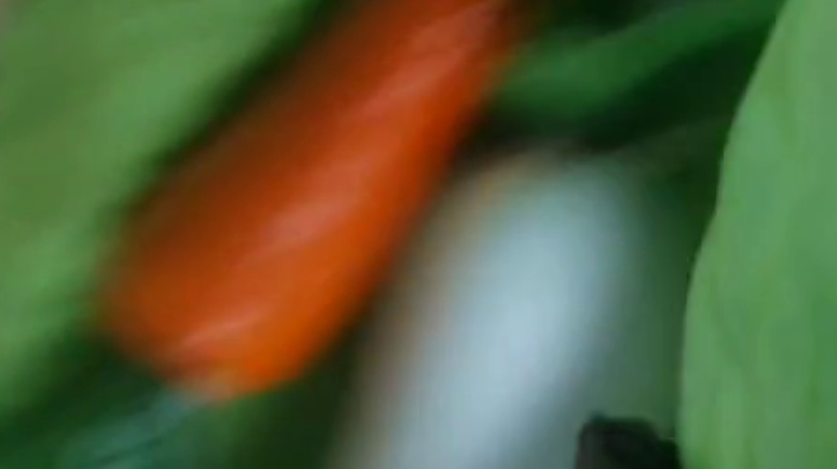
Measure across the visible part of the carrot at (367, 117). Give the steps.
Real size ≈ 3.6 cm
Endpoints: (300, 50), (441, 190)
Size in the image = √((441 − 300)² + (190 − 50)²) = 199 px
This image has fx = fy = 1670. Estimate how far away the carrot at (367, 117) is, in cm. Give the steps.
Distance from the camera = focal length × real size / size in the image = 1670 × 3.6 / 199 = 30.2 cm
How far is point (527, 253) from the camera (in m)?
0.29
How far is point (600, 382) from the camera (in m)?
0.28
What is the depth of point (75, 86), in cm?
25.5
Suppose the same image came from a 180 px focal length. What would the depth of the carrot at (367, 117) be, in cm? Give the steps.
Distance from the camera = focal length × real size / size in the image = 180 × 3.6 / 199 = 3.3 cm
